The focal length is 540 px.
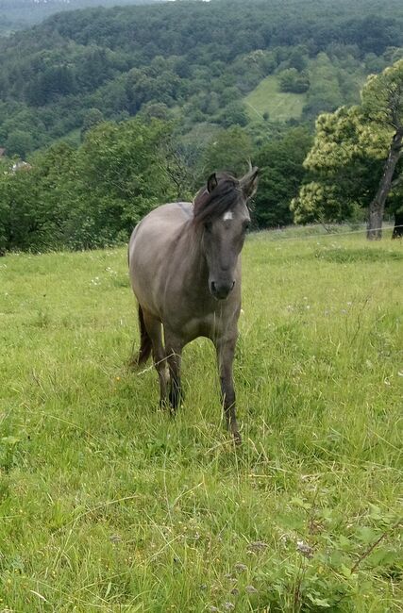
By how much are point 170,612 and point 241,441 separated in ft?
5.96

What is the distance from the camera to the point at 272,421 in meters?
4.59

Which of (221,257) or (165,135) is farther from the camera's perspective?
(165,135)

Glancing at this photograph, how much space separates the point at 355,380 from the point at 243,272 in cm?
943

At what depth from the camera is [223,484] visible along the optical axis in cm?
359

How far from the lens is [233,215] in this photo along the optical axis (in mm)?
4047

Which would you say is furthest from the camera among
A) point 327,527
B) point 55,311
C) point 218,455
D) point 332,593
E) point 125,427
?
point 55,311

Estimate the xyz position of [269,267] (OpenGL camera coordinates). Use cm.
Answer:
(190, 110, -1520)

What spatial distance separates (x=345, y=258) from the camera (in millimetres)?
16266

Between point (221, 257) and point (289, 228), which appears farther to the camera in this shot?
point (289, 228)

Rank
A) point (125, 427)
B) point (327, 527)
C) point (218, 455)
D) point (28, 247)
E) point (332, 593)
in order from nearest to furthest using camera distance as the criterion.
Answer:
1. point (332, 593)
2. point (327, 527)
3. point (218, 455)
4. point (125, 427)
5. point (28, 247)

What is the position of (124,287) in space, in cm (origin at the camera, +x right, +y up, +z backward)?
(-192, 48, -1345)

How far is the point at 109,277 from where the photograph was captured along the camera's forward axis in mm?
14016

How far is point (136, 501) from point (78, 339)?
171 inches

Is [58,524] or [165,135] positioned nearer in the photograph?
[58,524]

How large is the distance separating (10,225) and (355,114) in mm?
24246

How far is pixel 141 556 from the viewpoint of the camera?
9.52ft

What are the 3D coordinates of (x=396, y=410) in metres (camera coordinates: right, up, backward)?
(1.67, -0.89, -4.64)

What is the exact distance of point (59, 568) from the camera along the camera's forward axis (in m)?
2.81

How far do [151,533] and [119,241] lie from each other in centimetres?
2988

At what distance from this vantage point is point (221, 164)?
59.3 m

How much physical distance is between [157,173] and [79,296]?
28936mm

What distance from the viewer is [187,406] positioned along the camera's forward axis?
4.73 m
